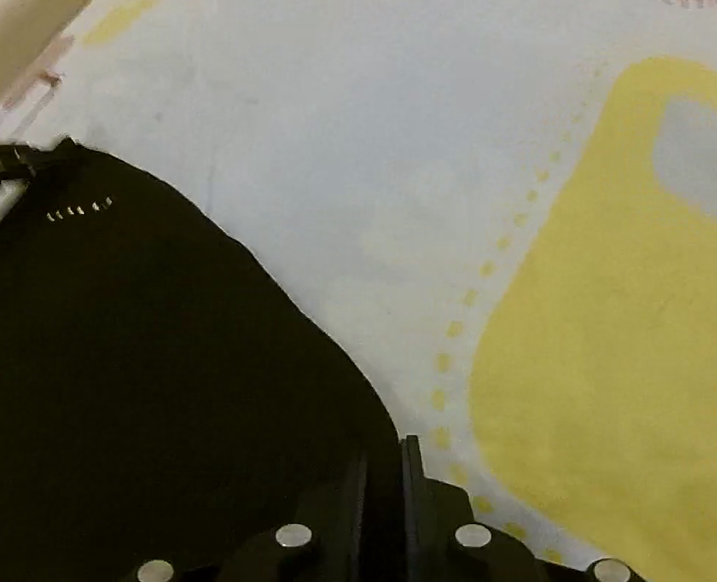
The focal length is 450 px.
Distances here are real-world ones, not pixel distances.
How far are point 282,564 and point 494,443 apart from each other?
0.071 metres

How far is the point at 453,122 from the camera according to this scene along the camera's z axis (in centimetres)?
17.2

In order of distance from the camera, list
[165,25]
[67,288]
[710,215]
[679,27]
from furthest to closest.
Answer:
[165,25] > [67,288] > [679,27] > [710,215]

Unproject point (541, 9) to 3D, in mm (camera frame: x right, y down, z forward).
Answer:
(94, -156, 191)

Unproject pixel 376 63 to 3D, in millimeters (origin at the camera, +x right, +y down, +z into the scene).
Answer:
(7, -117, 207)

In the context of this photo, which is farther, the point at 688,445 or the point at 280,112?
the point at 280,112

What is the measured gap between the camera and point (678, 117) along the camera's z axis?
0.138 m

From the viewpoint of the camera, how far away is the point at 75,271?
221 mm

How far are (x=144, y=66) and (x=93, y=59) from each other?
21.2 cm

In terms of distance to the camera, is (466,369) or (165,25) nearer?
(466,369)

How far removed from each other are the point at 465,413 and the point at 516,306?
0.119 ft

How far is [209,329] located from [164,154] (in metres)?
0.135

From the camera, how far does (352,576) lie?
64 millimetres

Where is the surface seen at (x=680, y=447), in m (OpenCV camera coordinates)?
(0.090, 0.042, 0.095)

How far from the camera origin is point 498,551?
68 mm

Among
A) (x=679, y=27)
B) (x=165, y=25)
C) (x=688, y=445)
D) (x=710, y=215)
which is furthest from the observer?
(x=165, y=25)

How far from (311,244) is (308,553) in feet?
0.386

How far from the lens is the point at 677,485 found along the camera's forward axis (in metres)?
0.091

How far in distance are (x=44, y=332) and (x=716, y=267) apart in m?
0.319

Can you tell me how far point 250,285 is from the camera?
168 millimetres

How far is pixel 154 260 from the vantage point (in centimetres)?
19.6

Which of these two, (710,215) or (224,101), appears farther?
(224,101)

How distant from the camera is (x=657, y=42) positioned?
15.8 cm
